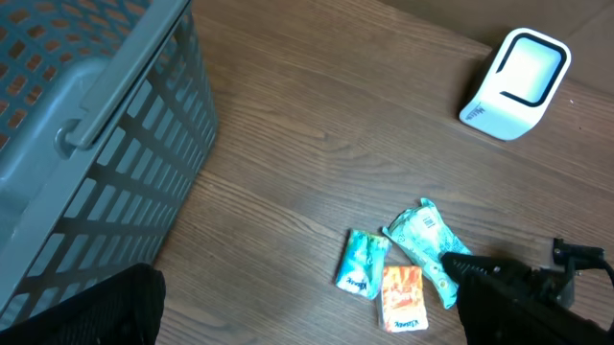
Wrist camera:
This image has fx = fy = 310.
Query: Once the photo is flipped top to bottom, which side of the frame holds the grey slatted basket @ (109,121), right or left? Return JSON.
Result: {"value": "left"}
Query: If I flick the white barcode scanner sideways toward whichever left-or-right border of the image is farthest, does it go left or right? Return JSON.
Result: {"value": "left"}
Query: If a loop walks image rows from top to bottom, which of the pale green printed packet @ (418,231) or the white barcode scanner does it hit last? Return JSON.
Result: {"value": "the pale green printed packet"}
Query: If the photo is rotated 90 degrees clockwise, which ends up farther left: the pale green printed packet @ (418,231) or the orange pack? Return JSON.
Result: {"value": "the orange pack"}
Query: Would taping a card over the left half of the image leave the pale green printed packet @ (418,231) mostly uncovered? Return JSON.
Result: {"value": "yes"}
